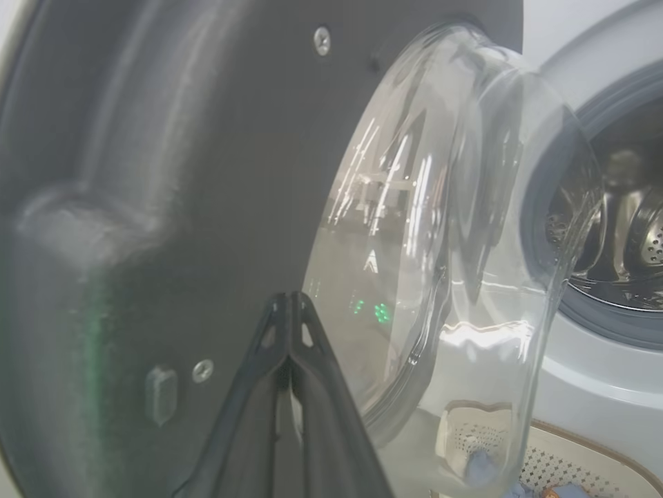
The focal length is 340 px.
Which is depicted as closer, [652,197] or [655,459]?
[655,459]

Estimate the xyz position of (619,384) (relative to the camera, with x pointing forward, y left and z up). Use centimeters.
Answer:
(48.1, -38.2, -18.0)

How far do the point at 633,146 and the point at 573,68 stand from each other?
12.88 inches

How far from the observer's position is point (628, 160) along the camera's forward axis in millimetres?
606

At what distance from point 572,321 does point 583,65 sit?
12.32 inches

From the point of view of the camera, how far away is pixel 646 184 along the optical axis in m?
0.61

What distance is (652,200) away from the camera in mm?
613

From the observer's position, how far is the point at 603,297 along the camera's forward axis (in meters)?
0.47

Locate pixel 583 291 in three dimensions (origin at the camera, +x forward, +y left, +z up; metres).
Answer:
(0.470, -0.325, -0.055)

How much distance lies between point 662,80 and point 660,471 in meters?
0.50

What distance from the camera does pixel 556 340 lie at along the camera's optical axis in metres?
0.50

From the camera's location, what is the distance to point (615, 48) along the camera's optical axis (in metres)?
0.35

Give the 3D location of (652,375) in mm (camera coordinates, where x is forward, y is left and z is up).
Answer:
(460, -407, -160)

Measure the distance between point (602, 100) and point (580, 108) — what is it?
0.067 ft

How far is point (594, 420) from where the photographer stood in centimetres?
50.1

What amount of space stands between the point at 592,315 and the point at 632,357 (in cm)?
7.1

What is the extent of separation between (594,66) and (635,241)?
1.419ft

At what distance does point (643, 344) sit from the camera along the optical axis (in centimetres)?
45.3

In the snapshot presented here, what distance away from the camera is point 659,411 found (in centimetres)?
45.9
